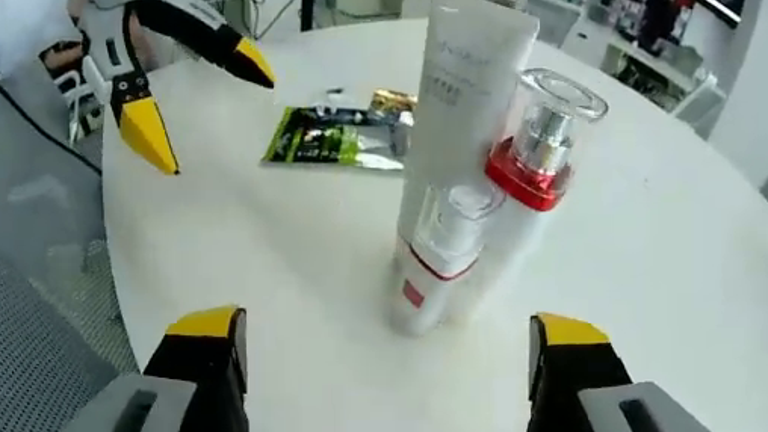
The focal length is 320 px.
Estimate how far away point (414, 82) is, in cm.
49.4
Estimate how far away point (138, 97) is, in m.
0.130
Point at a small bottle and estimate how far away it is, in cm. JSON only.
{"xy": [442, 251], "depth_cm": 13.4}
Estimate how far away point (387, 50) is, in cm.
60.0
